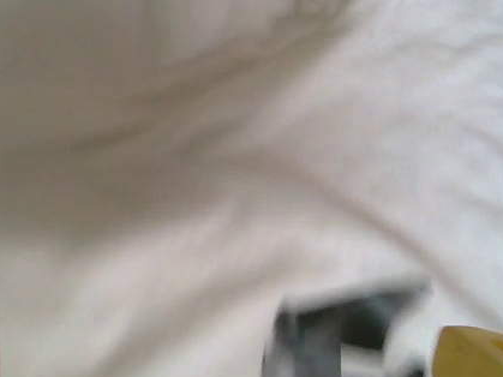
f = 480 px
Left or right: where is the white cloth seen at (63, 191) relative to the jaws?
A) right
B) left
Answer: B
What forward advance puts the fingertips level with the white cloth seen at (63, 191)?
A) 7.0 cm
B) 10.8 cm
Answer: A
